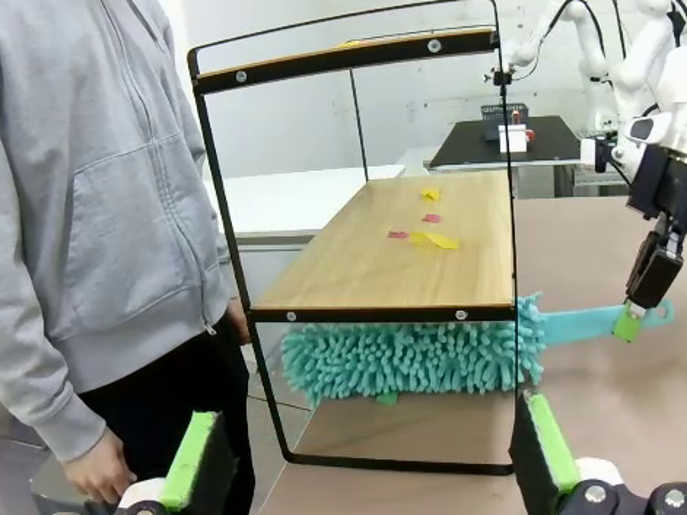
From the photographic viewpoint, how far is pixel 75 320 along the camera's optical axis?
0.56 meters

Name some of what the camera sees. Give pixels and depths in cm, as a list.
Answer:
- shelf (372, 266): 44.1 cm

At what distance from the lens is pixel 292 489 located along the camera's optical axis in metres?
0.42

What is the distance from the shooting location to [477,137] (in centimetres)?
227.7

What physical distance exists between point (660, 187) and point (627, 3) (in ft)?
10.34

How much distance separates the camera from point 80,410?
1.754 feet

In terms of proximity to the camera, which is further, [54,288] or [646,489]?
[54,288]

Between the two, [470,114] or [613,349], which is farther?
[470,114]

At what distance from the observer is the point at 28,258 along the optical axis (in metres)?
0.53

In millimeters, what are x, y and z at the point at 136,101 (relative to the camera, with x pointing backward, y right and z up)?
(-617, -262, 199)

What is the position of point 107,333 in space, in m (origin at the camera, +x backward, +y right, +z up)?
(-0.588, -0.284, -0.091)

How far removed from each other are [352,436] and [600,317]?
26.7 cm

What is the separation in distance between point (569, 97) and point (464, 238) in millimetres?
3086

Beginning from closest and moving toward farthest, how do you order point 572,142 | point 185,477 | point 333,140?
point 185,477 < point 572,142 < point 333,140

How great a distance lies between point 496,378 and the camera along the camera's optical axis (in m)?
0.51

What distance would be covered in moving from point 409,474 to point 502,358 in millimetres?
151

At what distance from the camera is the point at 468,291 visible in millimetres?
373

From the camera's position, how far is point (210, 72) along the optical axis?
33.6cm
